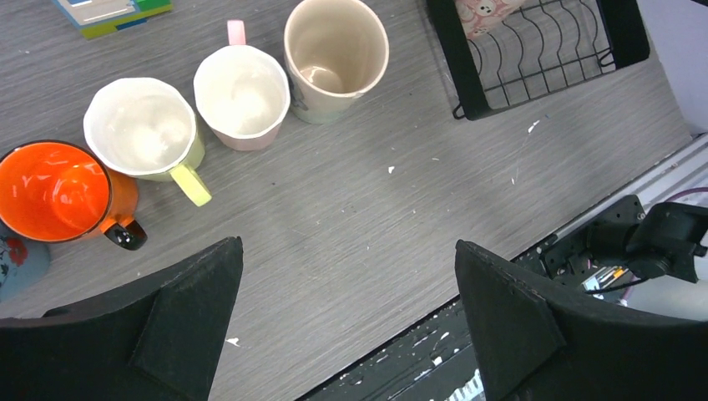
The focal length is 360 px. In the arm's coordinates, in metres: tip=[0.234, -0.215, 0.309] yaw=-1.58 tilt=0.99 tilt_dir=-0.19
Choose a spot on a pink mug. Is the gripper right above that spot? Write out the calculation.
Pink mug: at (242, 93)
Spot straight below the gripper: (286, 238)
Gap right in the picture ≈ -0.052 m
Gap up in the picture ≈ 0.133 m
Picture right, in the arm's axes = (cos(yaw), sin(yaw)) = (cos(-1.58), sin(-1.58)) = (-0.009, -1.000)
Picture up, in the arm's axes = (-sin(yaw), cos(yaw)) = (1.000, -0.009)
Move = gap right · picture right + gap up · picture up = -0.052 · (-0.009, -1.000) + 0.133 · (1.000, -0.009) = (0.133, 0.051) m
Target = tip + move = (0.234, -0.215) + (0.133, 0.051) = (0.367, -0.164) m
Distance to move = √(0.133² + 0.051²) = 0.142 m
Lined up (within 0.02 m)? 0.142 ≥ 0.02, so no
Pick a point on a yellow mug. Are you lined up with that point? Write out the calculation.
Yellow mug: at (144, 139)
Spot straight below the gripper: (286, 238)
Gap right in the picture ≈ -0.131 m
Gap up in the picture ≈ 0.085 m
Picture right, in the arm's axes = (cos(yaw), sin(yaw)) = (cos(-1.58), sin(-1.58)) = (-0.009, -1.000)
Picture up, in the arm's axes = (-sin(yaw), cos(yaw)) = (1.000, -0.009)
Move = gap right · picture right + gap up · picture up = -0.131 · (-0.009, -1.000) + 0.085 · (1.000, -0.009) = (0.086, 0.130) m
Target = tip + move = (0.234, -0.215) + (0.086, 0.130) = (0.320, -0.085) m
Distance to move = √(0.086² + 0.130²) = 0.156 m
Lined up (within 0.02 m)? 0.156 ≥ 0.02, so no
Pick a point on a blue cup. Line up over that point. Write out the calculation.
Blue cup: at (22, 252)
Spot straight below the gripper: (286, 238)
Gap right in the picture ≈ -0.231 m
Gap up in the picture ≈ -0.011 m
Picture right, in the arm's axes = (cos(yaw), sin(yaw)) = (cos(-1.58), sin(-1.58)) = (-0.009, -1.000)
Picture up, in the arm's axes = (-sin(yaw), cos(yaw)) = (1.000, -0.009)
Move = gap right · picture right + gap up · picture up = -0.231 · (-0.009, -1.000) + (-0.011) · (1.000, -0.009) = (-0.009, 0.231) m
Target = tip + move = (0.234, -0.215) + (-0.009, 0.231) = (0.225, 0.016) m
Distance to move = √((-0.009)² + 0.231²) = 0.231 m
Lined up to begin with (within 0.02 m)? 0.231 ≥ 0.02, so no
